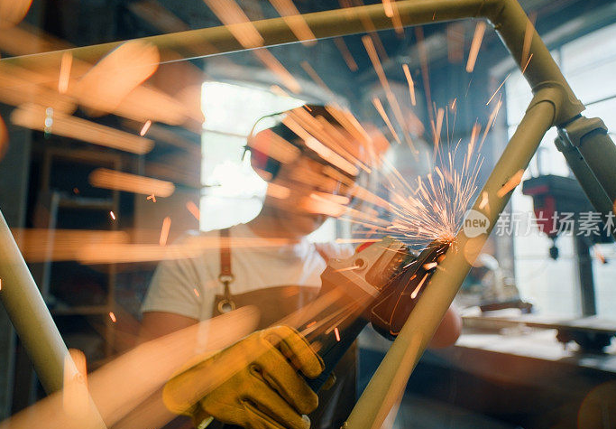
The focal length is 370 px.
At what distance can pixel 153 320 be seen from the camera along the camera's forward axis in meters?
0.88

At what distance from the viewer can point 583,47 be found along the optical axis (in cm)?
261

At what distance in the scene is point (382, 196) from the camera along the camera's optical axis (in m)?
4.31

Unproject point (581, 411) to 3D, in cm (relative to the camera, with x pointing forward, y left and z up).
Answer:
(128, -94, -68)

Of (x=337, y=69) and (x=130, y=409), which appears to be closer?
(x=130, y=409)

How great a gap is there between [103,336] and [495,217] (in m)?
2.21

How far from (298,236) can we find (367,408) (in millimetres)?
805

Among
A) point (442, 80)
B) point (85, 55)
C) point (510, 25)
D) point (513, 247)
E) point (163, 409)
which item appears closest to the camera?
point (85, 55)

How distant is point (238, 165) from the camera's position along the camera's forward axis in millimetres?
3453

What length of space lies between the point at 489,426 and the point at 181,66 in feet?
9.49

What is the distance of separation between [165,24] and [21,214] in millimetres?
1857

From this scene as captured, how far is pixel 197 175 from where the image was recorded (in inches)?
117

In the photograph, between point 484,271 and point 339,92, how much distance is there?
2520 mm

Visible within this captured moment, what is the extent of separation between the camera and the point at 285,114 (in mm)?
1032

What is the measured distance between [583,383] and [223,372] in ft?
4.26

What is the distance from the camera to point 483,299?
2046mm

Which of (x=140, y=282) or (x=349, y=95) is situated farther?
(x=349, y=95)

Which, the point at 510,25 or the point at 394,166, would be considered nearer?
the point at 510,25

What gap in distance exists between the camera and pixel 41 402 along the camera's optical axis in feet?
6.08

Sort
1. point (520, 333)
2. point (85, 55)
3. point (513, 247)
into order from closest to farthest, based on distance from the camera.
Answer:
point (85, 55)
point (520, 333)
point (513, 247)

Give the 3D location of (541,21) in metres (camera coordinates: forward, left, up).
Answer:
(2.63, -1.61, 1.33)

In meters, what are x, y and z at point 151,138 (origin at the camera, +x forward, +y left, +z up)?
(2.77, 1.16, 0.56)

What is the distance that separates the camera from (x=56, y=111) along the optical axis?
7.39ft
